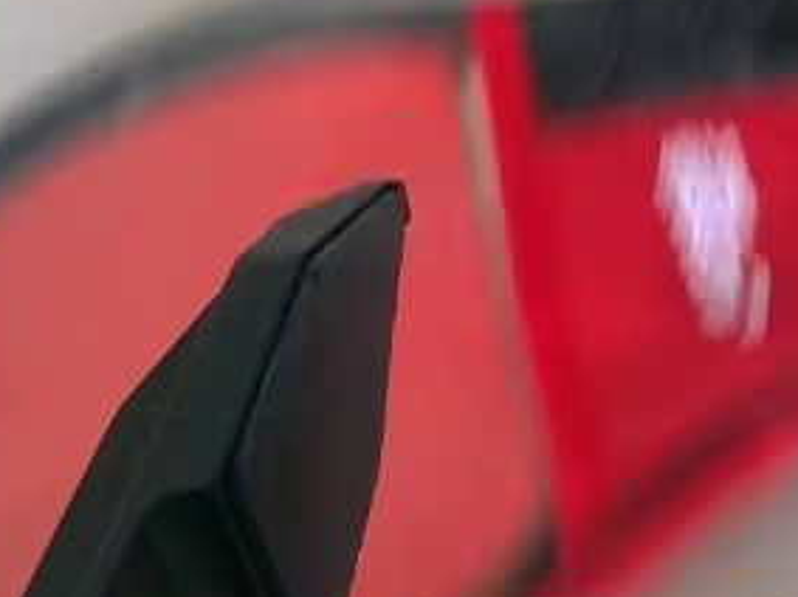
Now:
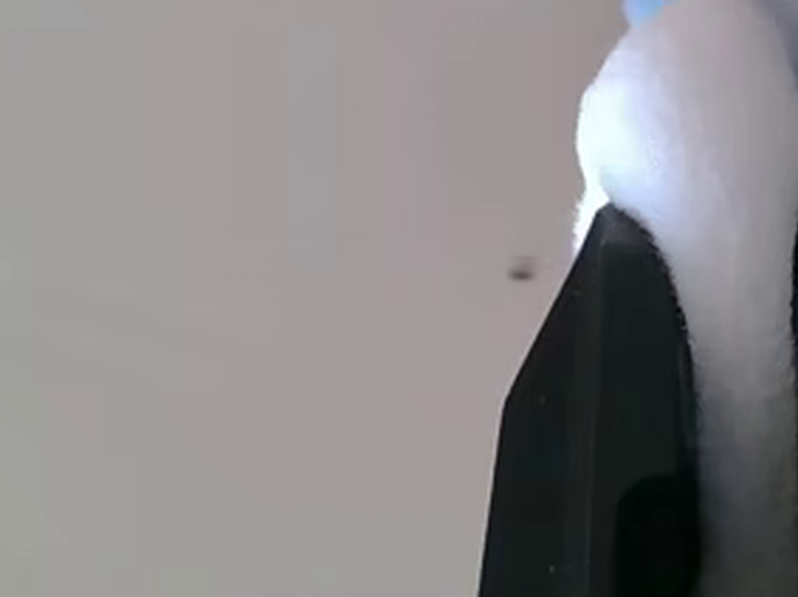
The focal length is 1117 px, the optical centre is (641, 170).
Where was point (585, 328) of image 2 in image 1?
on the gripper
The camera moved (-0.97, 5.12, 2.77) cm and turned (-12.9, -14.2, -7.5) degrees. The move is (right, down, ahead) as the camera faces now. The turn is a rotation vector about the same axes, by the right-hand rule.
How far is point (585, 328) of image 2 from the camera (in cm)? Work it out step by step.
In image 1: it moves with the camera, so can't triangulate
Depth ≈ 10.0 cm
